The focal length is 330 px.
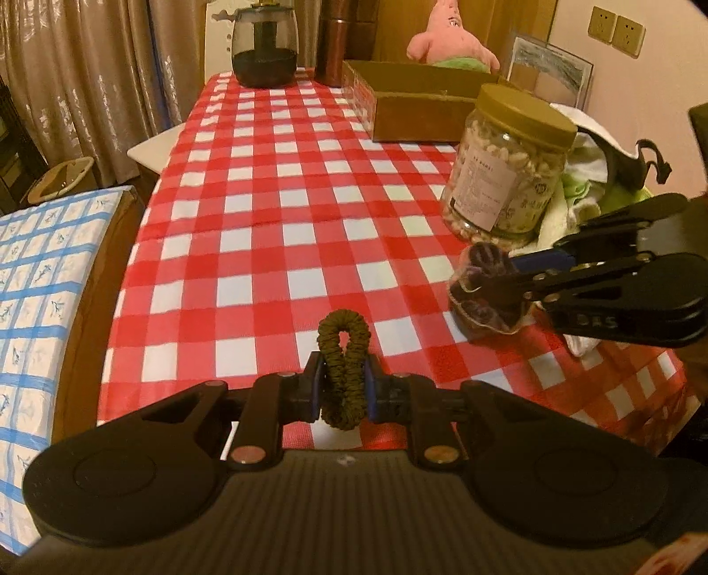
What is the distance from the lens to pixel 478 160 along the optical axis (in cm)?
24.1

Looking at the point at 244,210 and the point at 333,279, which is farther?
the point at 244,210

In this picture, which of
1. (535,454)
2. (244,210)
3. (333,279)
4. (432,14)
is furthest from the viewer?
(432,14)

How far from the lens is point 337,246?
0.273 meters

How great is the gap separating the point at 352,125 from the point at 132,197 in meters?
0.741

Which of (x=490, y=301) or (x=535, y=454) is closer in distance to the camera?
(x=535, y=454)

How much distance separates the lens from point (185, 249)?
25.6 centimetres

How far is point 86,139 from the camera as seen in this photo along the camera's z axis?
1.240m

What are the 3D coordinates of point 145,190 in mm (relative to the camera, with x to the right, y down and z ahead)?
(-1061, -475, 1474)

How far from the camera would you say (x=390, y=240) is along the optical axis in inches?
11.12

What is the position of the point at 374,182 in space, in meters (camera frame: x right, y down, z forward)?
(0.030, -0.103, 0.339)

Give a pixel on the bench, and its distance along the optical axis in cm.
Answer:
[275,186], 32.1 cm

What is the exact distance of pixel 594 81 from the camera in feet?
1.660

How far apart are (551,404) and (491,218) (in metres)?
0.160

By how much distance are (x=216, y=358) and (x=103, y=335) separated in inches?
25.69

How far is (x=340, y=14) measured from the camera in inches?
17.20

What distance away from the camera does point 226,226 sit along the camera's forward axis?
278 millimetres

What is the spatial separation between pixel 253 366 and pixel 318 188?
19.5 cm
